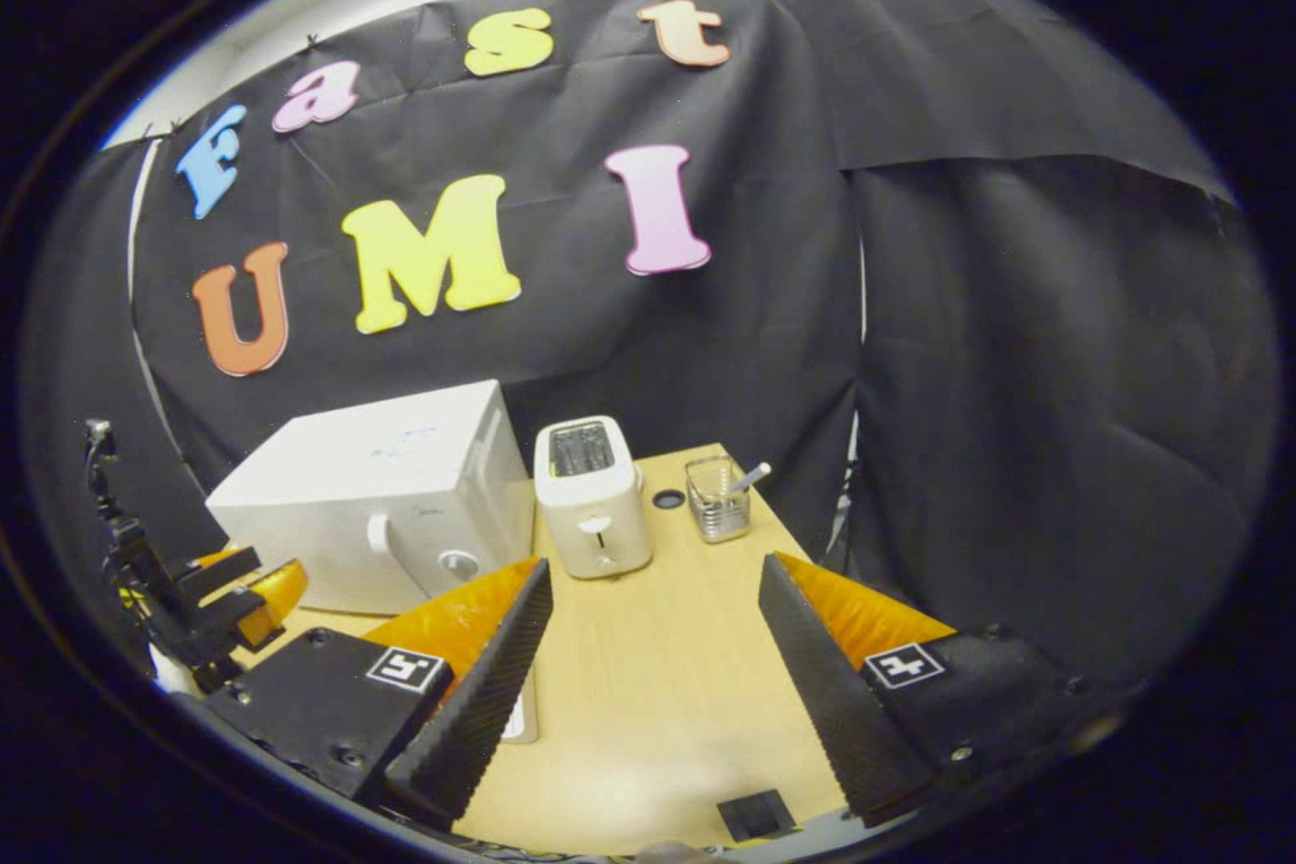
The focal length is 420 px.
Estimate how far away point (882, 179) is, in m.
0.659
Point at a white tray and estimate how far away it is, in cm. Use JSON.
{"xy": [526, 712], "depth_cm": 29.3}
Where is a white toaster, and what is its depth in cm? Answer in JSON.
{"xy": [591, 497], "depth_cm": 46.7}
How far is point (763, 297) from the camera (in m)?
0.867
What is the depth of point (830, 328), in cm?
92.1
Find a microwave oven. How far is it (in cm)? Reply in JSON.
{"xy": [370, 497], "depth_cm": 34.3}
